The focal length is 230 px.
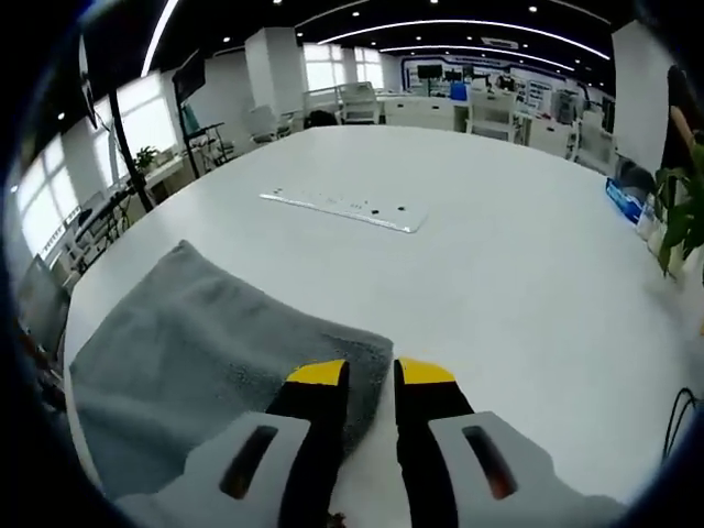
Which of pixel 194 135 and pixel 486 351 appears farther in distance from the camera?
pixel 194 135

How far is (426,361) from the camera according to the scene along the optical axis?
0.141m

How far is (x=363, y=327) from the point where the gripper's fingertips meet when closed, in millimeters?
41

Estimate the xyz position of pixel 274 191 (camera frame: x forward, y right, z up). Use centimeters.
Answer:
(38.1, -15.9, 11.5)

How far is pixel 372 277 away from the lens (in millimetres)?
204

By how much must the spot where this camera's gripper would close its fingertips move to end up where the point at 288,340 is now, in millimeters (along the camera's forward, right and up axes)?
(29, -66, -6)

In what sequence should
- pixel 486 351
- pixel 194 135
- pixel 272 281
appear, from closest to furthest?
pixel 486 351 < pixel 272 281 < pixel 194 135

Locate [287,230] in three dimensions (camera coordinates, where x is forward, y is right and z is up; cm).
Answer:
(27.7, -9.5, 3.3)

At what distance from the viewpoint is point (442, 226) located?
0.253m

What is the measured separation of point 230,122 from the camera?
356.5 centimetres

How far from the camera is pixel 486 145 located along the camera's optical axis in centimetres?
52.2

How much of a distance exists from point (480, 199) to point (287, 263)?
0.266m

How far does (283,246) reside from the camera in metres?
0.252

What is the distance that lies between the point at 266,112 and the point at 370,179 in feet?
10.974

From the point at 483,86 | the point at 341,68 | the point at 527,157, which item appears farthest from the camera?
the point at 341,68

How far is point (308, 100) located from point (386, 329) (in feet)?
10.094

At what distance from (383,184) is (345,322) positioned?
24.6cm

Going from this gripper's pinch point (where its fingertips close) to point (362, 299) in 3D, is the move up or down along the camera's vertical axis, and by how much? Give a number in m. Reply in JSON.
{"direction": "up", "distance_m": 0.020}

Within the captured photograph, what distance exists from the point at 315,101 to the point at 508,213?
295.3 centimetres

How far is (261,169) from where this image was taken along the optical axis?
510 mm

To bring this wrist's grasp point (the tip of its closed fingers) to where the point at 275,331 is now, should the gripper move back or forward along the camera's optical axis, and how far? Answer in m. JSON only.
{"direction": "forward", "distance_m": 0.036}

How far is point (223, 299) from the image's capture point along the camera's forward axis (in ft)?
0.643

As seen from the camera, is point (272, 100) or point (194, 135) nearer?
point (194, 135)

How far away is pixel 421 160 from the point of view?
0.431 m

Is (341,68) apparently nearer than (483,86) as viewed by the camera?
No

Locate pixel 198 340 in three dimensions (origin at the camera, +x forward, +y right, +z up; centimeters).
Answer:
(15.6, -14.5, -7.3)

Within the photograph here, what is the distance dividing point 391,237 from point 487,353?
0.153 metres
